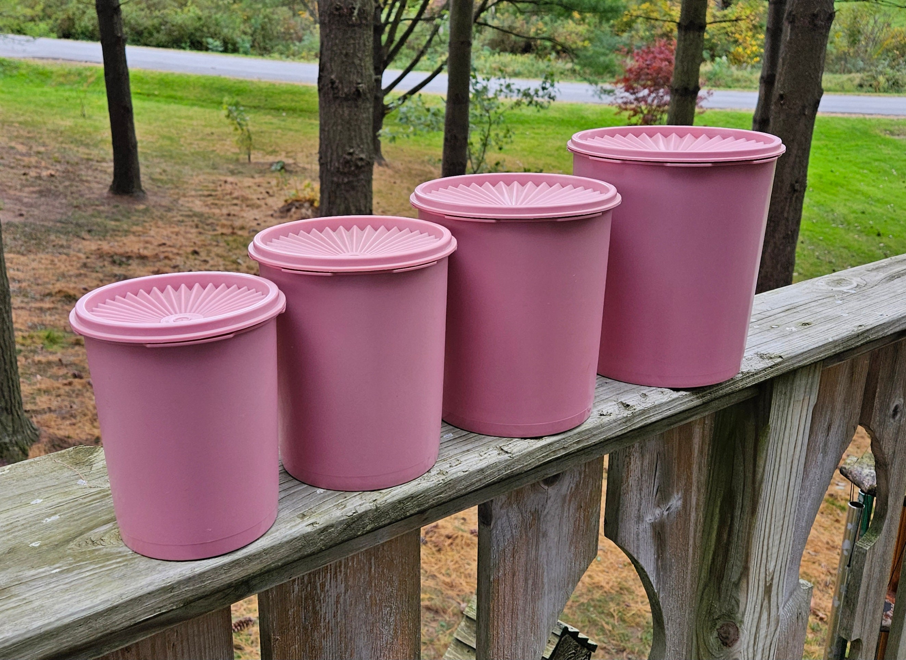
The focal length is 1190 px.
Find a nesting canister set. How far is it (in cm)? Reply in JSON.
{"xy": [423, 327], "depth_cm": 79.3}
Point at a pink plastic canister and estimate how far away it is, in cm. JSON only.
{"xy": [186, 408], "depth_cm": 71.0}
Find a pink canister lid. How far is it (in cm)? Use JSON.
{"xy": [676, 144], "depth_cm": 100.9}
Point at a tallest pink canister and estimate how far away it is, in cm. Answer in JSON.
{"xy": [679, 247], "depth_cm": 92.8}
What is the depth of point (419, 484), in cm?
82.8
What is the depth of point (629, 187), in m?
0.924
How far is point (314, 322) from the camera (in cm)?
76.5
